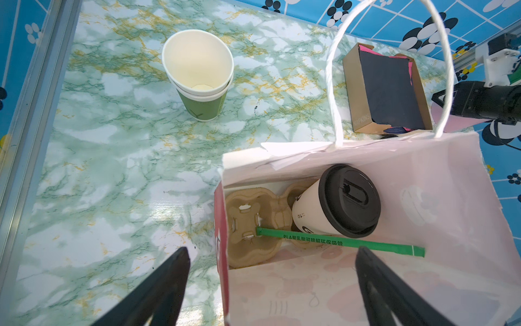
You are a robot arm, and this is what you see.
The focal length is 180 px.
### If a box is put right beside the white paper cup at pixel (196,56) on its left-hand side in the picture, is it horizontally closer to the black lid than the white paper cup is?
No.

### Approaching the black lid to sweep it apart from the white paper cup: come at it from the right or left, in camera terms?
Left.

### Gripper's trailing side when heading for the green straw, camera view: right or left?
Left.

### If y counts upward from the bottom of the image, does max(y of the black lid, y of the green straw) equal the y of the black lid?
Yes.

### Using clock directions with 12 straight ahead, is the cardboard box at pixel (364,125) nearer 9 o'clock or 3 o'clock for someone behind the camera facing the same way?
3 o'clock.

